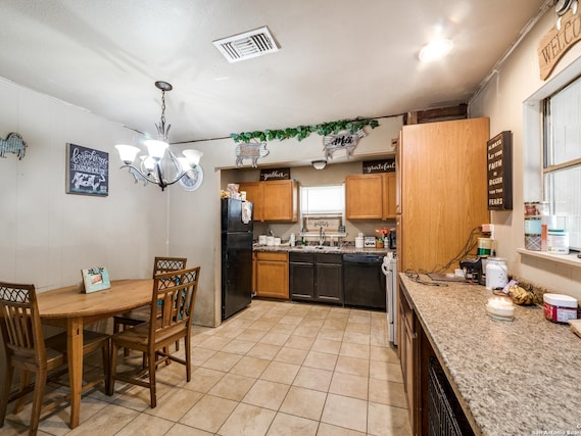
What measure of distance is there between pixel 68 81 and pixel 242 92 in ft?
4.67

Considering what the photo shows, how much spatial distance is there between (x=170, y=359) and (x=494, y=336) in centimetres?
252

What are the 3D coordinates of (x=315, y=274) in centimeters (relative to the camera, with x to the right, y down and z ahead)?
(41, 92, 405)

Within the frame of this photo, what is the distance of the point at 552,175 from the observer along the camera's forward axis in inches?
56.2

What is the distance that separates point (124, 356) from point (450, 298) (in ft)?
9.92

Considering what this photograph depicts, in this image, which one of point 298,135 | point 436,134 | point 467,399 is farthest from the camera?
point 298,135

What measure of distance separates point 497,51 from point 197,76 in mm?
2174

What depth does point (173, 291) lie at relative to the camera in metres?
2.02

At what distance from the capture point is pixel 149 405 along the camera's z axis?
189 centimetres

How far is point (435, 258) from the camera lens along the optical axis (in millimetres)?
2064

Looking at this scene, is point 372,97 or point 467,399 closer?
point 467,399

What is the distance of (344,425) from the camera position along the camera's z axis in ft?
5.47

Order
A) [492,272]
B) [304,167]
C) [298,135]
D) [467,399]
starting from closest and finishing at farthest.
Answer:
[467,399] < [492,272] < [298,135] < [304,167]

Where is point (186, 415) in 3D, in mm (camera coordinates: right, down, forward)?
(-743, 1411, 1785)

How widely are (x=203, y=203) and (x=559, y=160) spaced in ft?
11.2

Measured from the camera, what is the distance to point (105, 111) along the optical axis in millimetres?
2687

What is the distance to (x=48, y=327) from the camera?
2293mm

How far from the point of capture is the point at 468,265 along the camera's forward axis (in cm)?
182

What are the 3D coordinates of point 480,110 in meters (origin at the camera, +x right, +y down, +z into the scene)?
(1.64, -0.92, 2.12)

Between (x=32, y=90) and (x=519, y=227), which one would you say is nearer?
(x=519, y=227)

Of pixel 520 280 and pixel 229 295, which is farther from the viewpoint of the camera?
pixel 229 295

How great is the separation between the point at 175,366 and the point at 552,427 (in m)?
2.70

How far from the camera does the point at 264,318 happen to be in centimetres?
357
